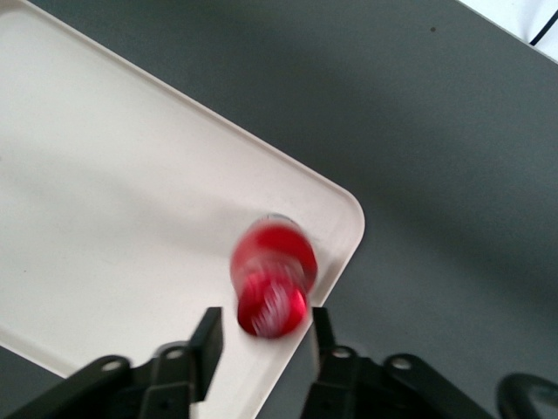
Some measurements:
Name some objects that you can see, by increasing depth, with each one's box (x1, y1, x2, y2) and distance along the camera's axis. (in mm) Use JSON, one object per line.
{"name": "red plastic bottle", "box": [230, 215, 317, 338], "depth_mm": 147}
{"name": "white tray", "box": [0, 0, 364, 419], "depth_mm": 298}

